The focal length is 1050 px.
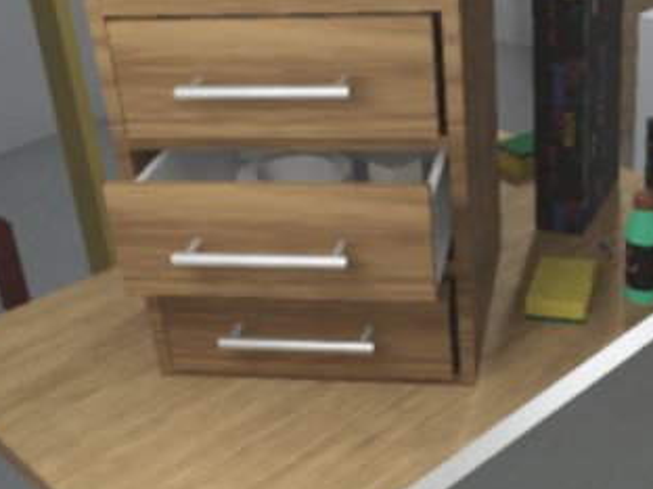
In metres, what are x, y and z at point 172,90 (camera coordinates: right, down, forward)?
(-0.133, -0.135, 0.934)

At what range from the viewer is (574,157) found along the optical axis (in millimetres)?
1230

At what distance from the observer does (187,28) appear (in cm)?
90.3

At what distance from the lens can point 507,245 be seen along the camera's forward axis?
1273 millimetres

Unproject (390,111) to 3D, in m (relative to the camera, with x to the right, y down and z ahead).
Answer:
(0.054, -0.114, 0.895)

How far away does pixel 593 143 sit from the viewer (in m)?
1.260

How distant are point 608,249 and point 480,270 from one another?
24.8cm

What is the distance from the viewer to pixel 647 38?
2770 mm

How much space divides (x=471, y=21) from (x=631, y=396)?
0.361 m

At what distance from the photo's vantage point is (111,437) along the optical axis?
3.339 feet

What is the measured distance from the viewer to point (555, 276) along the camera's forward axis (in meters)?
1.142

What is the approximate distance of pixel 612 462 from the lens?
86.0cm

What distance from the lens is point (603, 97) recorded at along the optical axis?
1276 millimetres

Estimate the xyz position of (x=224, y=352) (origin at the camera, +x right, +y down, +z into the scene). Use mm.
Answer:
(-99, 106, 1056)
